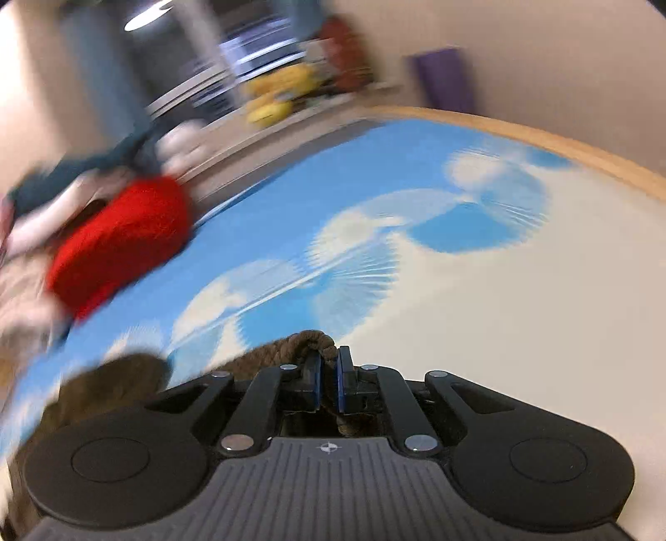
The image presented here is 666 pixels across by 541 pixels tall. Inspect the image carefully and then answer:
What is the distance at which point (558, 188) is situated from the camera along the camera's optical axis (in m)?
0.365

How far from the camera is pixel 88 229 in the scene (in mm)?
725

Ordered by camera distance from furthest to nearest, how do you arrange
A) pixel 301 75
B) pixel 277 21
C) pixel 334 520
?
pixel 277 21 > pixel 301 75 > pixel 334 520

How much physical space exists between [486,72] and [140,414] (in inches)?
49.91

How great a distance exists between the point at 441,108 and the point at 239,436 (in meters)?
1.249

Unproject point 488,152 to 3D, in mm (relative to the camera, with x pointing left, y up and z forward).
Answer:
(-322, 258, 536)

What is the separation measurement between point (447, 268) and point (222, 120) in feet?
6.218

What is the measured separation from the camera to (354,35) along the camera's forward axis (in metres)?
1.014

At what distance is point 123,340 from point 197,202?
770 millimetres

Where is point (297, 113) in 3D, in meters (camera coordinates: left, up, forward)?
(0.138, 0.703, 1.186)

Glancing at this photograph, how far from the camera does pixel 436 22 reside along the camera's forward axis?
2.804ft

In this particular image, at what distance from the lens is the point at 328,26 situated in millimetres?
1029

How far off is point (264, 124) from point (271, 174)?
0.325m

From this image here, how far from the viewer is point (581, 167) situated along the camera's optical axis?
0.373 m

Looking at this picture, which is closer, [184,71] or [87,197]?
[87,197]

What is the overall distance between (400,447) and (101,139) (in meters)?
2.090

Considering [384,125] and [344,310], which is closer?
[344,310]

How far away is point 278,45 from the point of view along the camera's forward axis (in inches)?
64.46

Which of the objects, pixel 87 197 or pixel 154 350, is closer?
pixel 154 350

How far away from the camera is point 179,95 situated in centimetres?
164.4

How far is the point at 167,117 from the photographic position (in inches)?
66.42

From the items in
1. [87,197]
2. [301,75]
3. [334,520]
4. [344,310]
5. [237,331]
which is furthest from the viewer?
[301,75]

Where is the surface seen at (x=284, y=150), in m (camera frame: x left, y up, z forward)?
(0.194, 0.547, 1.230)
